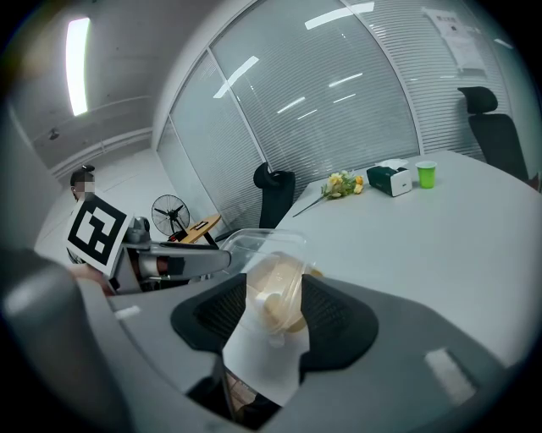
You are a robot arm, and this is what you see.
**What's the camera's distance to the surface at <350, 194> (centimetres)? A rough figure will do.**
About 48cm.

**Guess how far the surface at <187, 112> is from the lens. Give it in centimetres. A rough figure will do.**
Its depth is about 109cm.

**I need to know which of the surface at <178, 160> and the surface at <296, 164> is farther from the camera.**
The surface at <178, 160> is farther.

**What's the range from the camera to the surface at <174, 124> (centimetres)? A rough figure will do.**
Around 128cm.

**How far back from the lens is the surface at <220, 200> (centimetres)? A rough figure will do.**
I'd estimate 157cm.

**Report the depth value at the surface at <339, 271>. Give it in centimetres. A rough figure will do.**
Looks like 22cm.

